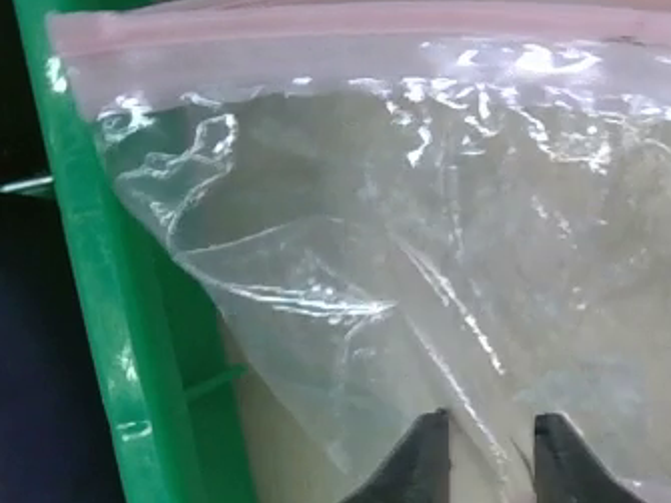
Give the depth of pixel <109, 181> relative to the camera. Round it.

Depth: 17 cm.

Would pixel <611, 379> be farther from the viewpoint than pixel <111, 403>?

Yes

How far into the scene is pixel <401, 395>, counting from the camera? Round it.

Around 22 cm.

What's the spatial distance between pixel <109, 181> and pixel <627, 453>? Round it.

The distance is about 13 cm.

Where along the depth axis is pixel <195, 227>, counting from the camera? Round it.

I'd estimate 19 cm.

